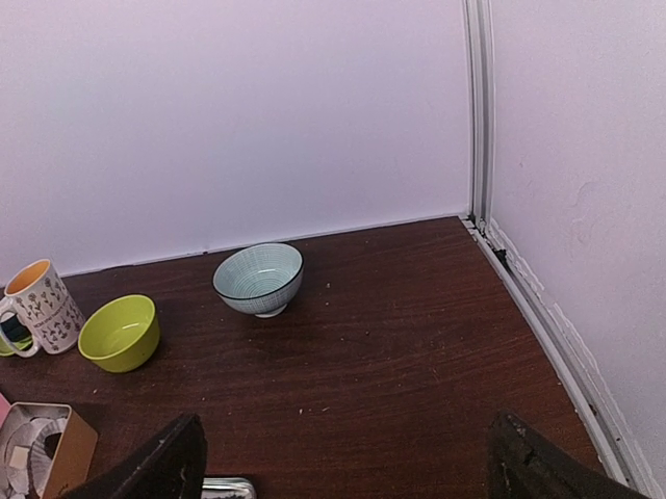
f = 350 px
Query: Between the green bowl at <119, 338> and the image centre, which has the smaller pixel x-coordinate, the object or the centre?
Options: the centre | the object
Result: the object
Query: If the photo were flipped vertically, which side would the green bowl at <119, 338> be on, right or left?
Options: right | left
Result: left
